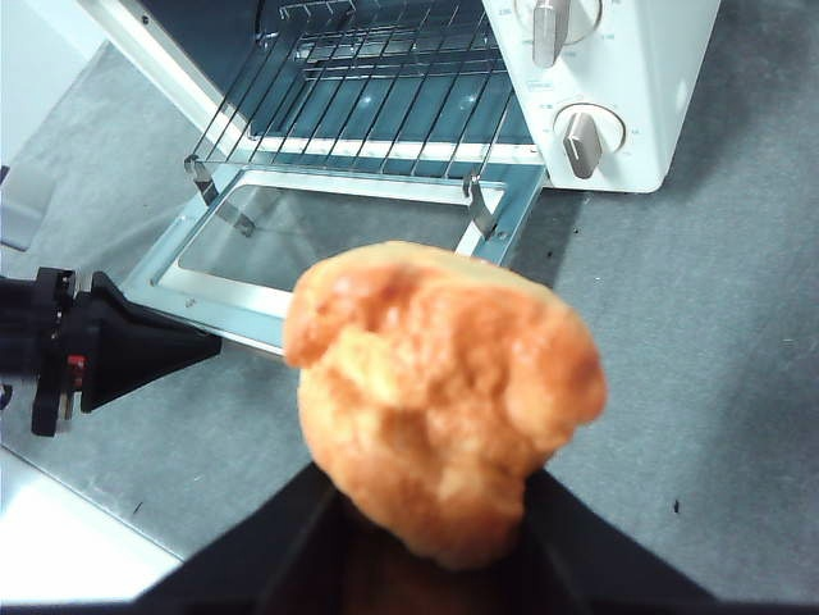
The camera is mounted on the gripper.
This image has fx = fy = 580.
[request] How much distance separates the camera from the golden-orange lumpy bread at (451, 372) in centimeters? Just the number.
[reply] 8.1
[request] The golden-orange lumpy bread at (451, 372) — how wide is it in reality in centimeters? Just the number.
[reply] 4.5
